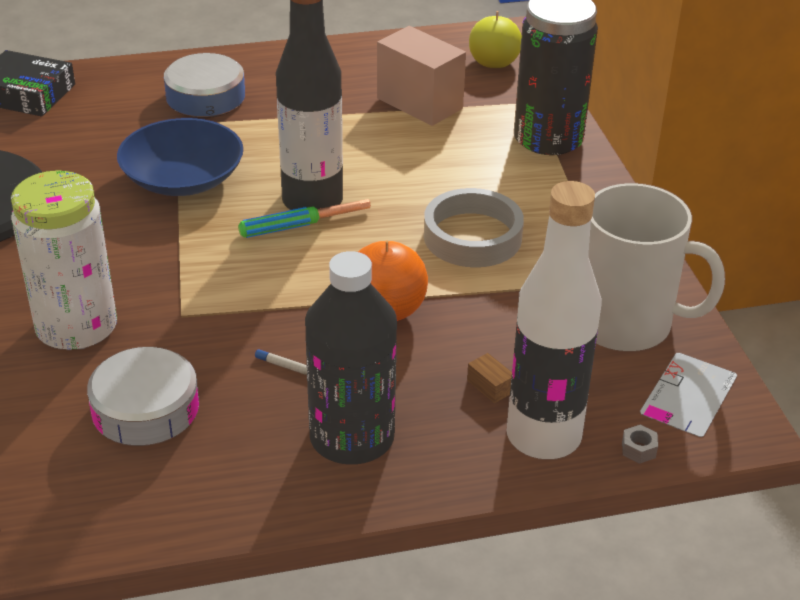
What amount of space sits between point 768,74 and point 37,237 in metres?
1.472

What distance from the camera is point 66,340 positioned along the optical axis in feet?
3.631

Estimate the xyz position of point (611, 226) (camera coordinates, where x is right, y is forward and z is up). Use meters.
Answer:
(0.183, 1.147, 0.064)

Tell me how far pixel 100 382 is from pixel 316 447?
177mm

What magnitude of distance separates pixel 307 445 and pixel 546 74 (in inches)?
18.61

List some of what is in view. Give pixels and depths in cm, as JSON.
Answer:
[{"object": "can", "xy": [143, 396], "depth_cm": 102.9}]

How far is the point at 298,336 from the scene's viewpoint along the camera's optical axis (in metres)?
1.140

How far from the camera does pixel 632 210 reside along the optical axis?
3.737ft

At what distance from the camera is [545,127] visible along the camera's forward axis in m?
1.332

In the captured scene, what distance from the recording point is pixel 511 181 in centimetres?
132.2

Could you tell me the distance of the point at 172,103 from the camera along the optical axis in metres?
1.408

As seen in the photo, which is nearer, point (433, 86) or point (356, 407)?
point (356, 407)

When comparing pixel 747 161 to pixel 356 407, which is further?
pixel 747 161

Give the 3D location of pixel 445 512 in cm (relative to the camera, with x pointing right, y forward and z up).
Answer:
(3.4, 98.9, -15.9)

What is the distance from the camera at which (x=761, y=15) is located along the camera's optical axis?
82.39 inches

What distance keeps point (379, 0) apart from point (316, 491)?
262.0cm

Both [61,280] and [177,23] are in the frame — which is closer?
[61,280]

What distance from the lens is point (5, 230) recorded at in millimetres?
1227
